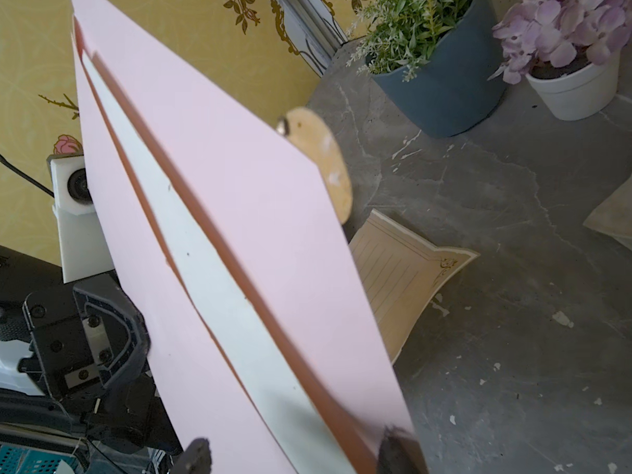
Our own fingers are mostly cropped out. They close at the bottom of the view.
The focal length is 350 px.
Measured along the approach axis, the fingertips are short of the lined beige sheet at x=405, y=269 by 28.6 centimeters.
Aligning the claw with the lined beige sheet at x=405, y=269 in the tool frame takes 13.1 centimeters right and 9.9 centimeters down.
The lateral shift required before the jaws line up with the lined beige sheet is 13.1 centimeters right.
